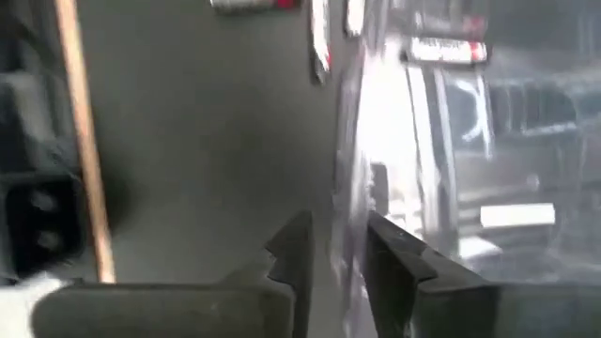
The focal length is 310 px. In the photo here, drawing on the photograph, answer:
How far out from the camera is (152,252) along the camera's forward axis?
0.173 meters

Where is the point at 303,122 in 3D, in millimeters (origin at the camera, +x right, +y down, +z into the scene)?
(-1, -27, 172)

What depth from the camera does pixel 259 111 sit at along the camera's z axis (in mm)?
171

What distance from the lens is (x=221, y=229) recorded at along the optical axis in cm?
17.3

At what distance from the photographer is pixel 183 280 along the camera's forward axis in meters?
0.175

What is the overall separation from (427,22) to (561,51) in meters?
0.079

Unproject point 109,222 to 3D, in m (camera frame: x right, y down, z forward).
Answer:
(-0.111, 0.029, 0.171)

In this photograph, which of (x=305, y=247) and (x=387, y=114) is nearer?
(x=305, y=247)

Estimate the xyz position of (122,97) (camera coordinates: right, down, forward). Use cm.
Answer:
(-10.2, -4.1, 16.9)

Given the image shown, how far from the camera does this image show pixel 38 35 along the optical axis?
0.166m

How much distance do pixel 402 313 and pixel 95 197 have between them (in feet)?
0.566

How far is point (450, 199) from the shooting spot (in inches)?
6.81

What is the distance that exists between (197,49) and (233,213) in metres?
0.094

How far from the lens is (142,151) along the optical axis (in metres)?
0.170

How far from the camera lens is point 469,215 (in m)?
0.175

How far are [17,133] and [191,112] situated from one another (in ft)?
0.277

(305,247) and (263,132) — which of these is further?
(263,132)

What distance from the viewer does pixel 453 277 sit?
0.060 metres

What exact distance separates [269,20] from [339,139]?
3.05 inches

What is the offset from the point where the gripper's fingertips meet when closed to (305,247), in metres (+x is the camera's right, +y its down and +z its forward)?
(-0.010, 0.001, -0.033)

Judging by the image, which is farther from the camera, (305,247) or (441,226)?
(441,226)

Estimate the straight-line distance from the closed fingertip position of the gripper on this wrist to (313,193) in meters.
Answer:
0.065

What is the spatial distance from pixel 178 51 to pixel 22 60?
0.277 feet

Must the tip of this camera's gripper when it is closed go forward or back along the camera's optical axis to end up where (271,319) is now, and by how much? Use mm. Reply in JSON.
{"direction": "back", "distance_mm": 68}

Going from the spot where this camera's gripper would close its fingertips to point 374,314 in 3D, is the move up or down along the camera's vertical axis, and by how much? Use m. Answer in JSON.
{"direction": "down", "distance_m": 0.023}
